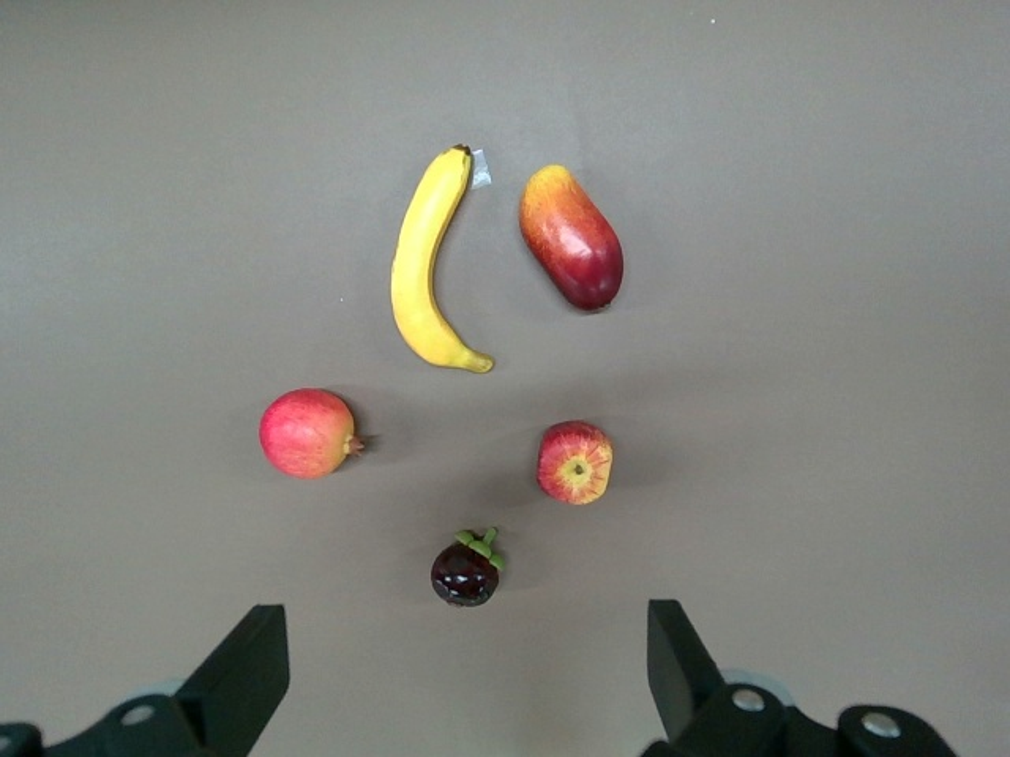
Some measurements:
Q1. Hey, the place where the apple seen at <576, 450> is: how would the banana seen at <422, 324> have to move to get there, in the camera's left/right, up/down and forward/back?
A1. right by 5.0 inches; down by 4.1 inches; back by 0.3 inches

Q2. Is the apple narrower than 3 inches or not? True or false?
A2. true

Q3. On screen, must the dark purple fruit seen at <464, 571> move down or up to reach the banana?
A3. up

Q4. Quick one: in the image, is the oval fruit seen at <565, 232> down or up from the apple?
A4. up

